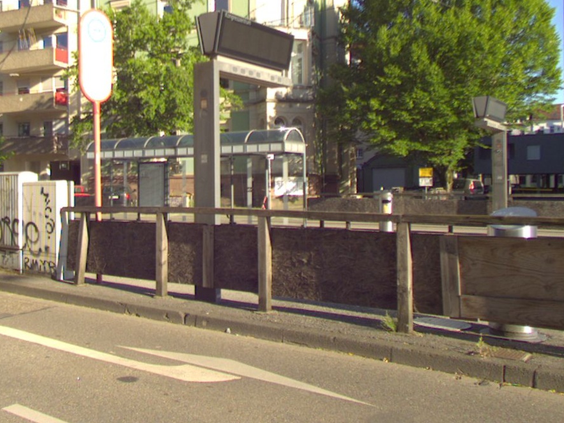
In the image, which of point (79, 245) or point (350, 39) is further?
point (350, 39)

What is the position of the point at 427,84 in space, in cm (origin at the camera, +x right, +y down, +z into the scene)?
(633, -557, 2988)

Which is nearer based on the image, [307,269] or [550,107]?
[307,269]

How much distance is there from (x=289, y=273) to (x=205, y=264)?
3.38ft

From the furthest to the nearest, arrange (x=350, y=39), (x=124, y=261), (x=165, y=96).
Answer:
(x=350, y=39)
(x=165, y=96)
(x=124, y=261)

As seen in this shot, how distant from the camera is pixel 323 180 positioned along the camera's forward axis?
41317 millimetres

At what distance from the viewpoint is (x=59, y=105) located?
3854 cm

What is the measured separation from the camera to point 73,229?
27.2 feet

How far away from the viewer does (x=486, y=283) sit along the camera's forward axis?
18.2 feet

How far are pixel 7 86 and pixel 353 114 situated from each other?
24.1m

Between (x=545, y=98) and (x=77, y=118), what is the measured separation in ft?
83.3

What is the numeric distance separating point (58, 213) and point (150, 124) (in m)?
24.4

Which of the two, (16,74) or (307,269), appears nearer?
(307,269)

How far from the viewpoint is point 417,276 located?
583cm

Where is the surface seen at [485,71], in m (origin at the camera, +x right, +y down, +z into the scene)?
(9.09, -6.25, 31.08)

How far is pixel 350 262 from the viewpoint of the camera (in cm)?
616

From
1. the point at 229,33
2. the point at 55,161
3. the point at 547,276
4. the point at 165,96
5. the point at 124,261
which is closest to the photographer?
the point at 547,276

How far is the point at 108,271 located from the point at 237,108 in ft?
94.0

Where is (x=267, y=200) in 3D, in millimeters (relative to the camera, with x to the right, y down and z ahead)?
(-507, -352, 20415)

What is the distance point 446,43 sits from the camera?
2940 cm

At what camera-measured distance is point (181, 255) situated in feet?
23.7

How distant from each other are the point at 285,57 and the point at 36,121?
118 ft

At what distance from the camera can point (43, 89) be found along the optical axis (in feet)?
131
